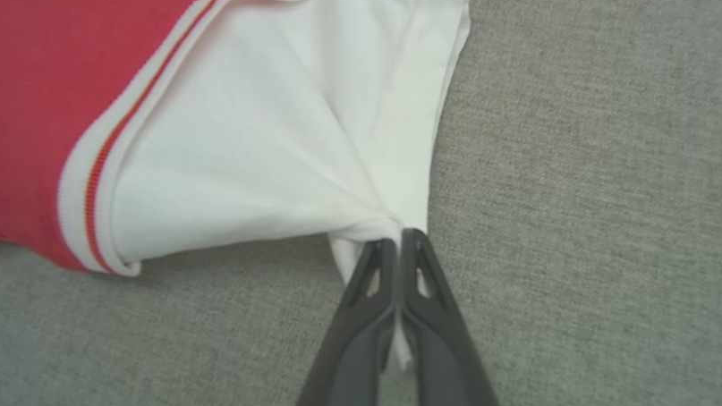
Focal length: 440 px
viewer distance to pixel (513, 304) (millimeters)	117
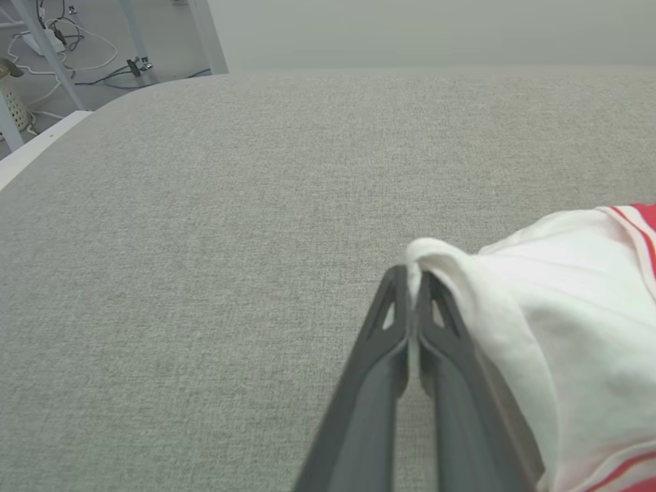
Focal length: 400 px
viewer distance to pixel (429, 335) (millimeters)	75
